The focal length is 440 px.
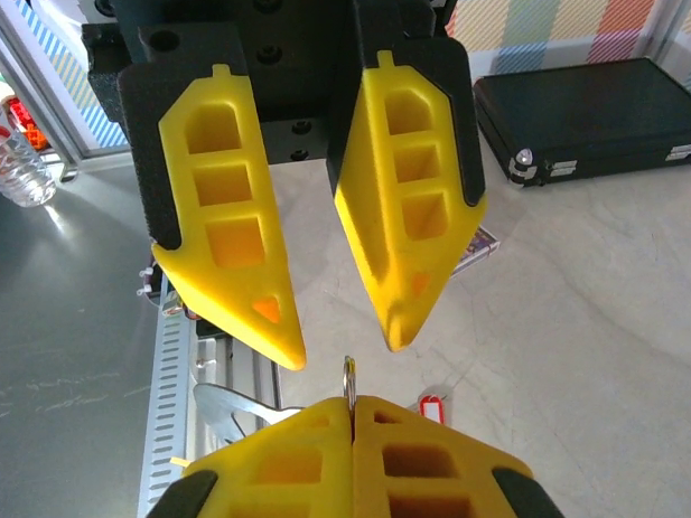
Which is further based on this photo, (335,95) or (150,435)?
(150,435)

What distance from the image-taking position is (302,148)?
0.15 meters

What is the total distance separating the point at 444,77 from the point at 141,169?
0.07 metres

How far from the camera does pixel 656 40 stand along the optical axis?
76.8 cm

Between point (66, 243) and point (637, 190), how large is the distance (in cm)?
80.3

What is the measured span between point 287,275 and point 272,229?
1.0 centimetres

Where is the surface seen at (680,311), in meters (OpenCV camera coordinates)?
(0.376, 0.059, 0.490)

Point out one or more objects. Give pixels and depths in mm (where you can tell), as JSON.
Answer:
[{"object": "black case", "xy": [598, 116], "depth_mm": 614}, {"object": "keyring", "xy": [349, 375]}, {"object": "red-headed key", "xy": [430, 408]}]

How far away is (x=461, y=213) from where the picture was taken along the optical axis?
101mm

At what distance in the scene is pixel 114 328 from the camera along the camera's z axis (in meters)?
0.52

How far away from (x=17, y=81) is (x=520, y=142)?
71.0cm

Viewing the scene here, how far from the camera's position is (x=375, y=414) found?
8.2 cm

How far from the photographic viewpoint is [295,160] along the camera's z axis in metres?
0.15

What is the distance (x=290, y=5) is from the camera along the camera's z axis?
0.10 meters

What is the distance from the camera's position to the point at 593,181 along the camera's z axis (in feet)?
2.06

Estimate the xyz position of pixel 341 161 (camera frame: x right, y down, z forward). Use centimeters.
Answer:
(-0.1, -3.0, 13.5)

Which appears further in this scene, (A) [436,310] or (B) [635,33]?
(B) [635,33]

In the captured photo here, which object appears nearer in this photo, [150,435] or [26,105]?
[150,435]
